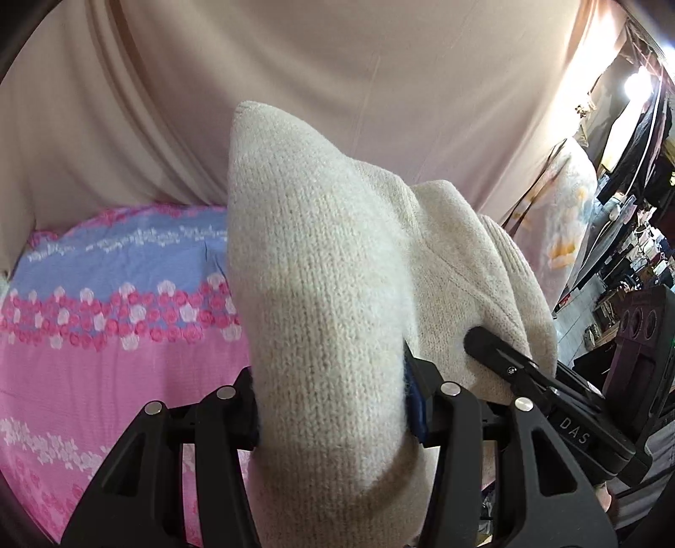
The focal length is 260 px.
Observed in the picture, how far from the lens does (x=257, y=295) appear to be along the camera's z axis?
0.086m

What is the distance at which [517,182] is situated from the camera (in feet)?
1.890

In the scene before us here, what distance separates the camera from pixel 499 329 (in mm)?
137

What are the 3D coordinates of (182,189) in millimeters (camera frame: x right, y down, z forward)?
(-344, -196, 487)

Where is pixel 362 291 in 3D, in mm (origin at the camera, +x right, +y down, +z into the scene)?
(9, 5, 85)

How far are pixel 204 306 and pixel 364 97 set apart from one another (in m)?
0.440

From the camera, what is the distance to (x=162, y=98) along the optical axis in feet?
0.867

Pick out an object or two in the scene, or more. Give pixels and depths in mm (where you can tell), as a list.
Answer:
- pink rose-print bedsheet (84, 379)
- small cream sweater (329, 320): 78 mm

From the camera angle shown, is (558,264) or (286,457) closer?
(286,457)

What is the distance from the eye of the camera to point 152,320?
1.161 ft

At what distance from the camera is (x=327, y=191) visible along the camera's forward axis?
0.320ft

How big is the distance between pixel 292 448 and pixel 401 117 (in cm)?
48.5

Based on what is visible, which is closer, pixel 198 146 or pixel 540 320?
pixel 540 320

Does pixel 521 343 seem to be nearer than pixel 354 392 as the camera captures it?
No

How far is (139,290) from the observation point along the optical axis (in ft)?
1.219

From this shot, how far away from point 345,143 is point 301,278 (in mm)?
415

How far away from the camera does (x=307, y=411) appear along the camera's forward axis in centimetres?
7.0

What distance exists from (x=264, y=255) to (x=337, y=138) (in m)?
0.396
